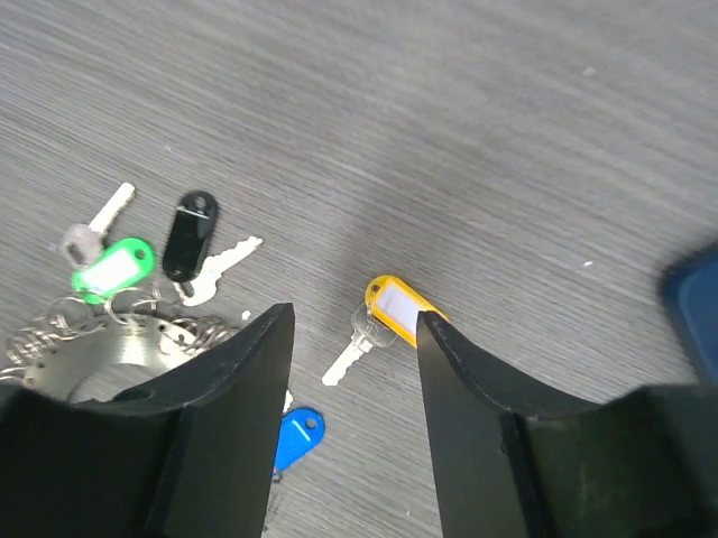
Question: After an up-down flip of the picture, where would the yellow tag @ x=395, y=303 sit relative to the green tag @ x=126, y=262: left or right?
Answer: Right.

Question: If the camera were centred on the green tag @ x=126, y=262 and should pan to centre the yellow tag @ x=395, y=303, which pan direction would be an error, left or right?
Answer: Left.

